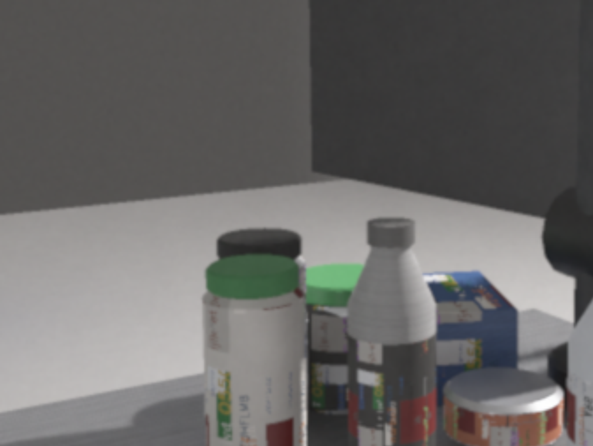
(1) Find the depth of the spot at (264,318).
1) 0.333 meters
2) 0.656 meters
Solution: 2
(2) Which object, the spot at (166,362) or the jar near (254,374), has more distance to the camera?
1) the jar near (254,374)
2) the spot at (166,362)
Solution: 2
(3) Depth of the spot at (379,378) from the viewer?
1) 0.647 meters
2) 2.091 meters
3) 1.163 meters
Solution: 1
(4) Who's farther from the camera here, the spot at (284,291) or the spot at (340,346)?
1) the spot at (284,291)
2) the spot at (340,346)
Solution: 2
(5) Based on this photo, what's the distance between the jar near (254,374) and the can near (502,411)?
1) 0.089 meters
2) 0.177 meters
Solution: 2
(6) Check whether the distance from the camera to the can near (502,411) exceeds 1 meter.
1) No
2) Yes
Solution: 1
